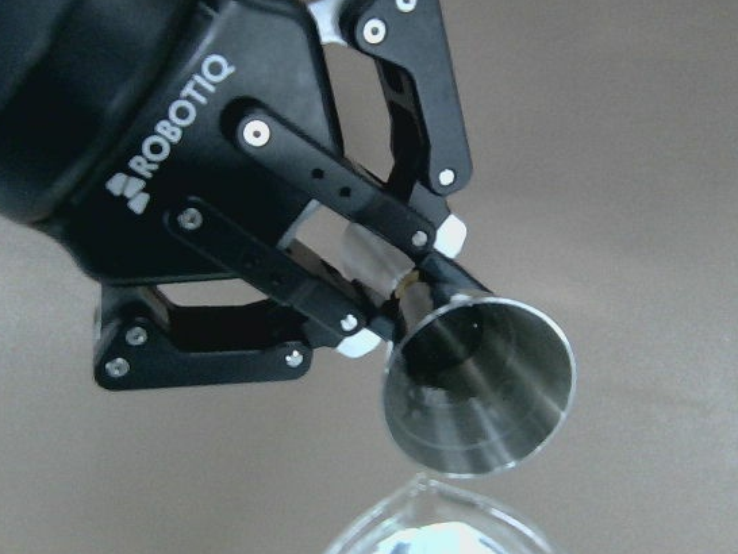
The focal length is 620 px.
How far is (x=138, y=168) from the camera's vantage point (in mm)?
137

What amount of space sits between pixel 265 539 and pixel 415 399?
0.244 meters

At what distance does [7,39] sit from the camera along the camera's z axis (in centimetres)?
10.2

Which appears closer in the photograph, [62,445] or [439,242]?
[439,242]

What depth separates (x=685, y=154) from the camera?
305mm

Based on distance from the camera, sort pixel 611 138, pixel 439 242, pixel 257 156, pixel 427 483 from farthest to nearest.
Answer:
pixel 427 483, pixel 611 138, pixel 439 242, pixel 257 156

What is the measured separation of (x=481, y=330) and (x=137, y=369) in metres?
0.092

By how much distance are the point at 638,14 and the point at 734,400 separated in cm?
20.6

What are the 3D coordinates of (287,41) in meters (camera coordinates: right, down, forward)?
(-0.018, -0.051, 0.136)

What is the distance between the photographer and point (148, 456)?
0.355 metres

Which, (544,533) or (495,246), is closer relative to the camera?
(495,246)

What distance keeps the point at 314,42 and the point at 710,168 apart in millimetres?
246

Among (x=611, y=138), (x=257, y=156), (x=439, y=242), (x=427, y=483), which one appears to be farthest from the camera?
(x=427, y=483)

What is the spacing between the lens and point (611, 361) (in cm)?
33.1

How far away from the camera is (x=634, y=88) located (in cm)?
29.9

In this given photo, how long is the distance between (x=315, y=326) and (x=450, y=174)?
0.185 feet

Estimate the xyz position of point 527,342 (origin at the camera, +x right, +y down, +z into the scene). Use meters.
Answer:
(0.040, 0.017, 0.158)

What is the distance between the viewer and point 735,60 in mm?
295

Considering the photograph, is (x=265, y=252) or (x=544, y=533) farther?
(x=544, y=533)

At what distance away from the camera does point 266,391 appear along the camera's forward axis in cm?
34.3

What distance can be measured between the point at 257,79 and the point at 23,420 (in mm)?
301

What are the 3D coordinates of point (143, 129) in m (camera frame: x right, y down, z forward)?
(-0.048, -0.032, 0.134)

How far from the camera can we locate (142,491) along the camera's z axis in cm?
36.1
